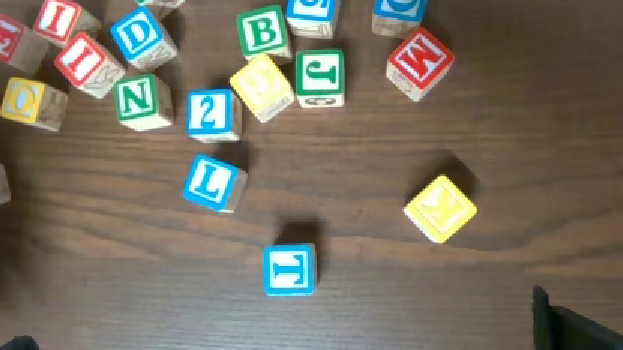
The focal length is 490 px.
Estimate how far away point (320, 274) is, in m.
0.33
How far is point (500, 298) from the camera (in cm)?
30.8
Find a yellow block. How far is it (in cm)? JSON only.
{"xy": [24, 89], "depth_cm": 34.6}
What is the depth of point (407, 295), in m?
0.32
